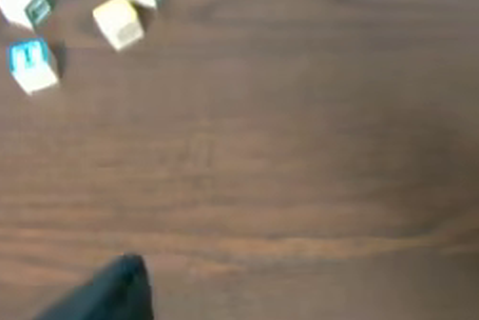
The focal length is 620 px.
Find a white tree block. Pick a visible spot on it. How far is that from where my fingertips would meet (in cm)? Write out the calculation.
Where the fingertips would meet: pixel (329, 304), depth: about 9.5 cm
White tree block: pixel (118, 23), depth: about 54.8 cm
Ahead = object depth - fingertip depth = 54.8 - 9.5 = 45.3 cm
Right of the fingertips: about -18.8 cm
Down from the fingertips: about -8.2 cm
Straight-line distance = sqrt(ahead^2 + right^2 + down^2) = sqrt(45.3^2 + (-18.8)^2 + (-8.2)^2) = 49.7 cm
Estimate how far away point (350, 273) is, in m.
0.44
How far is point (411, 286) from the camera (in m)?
0.44
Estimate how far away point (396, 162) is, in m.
0.49
